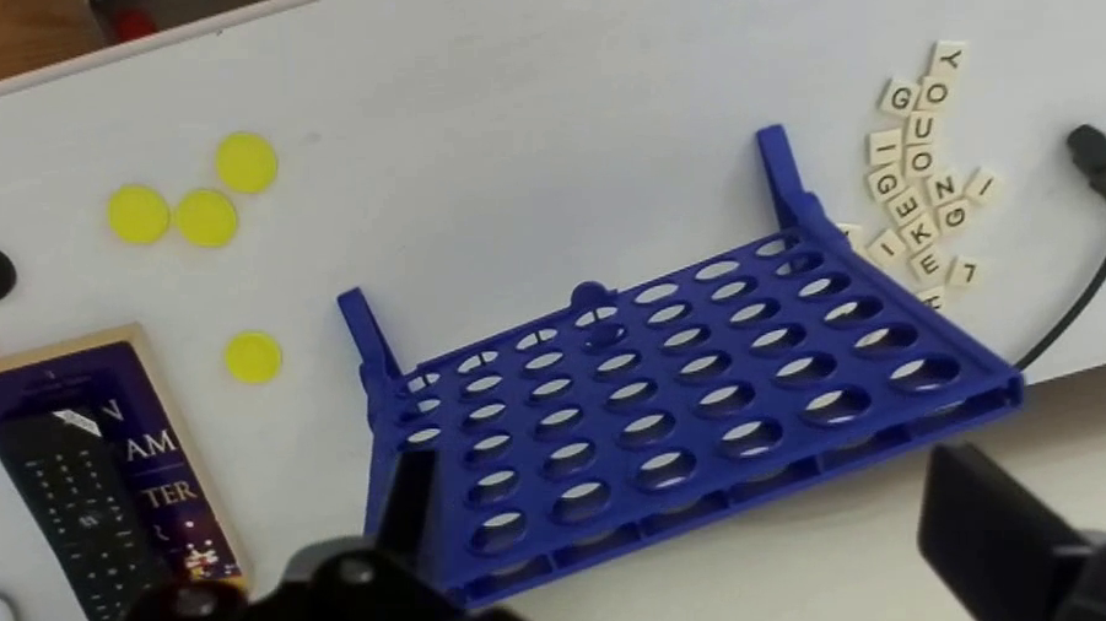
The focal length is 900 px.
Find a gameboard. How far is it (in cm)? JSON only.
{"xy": [697, 432], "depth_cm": 36.2}
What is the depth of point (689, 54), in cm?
50.2
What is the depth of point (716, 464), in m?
0.34
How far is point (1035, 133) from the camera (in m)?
0.54
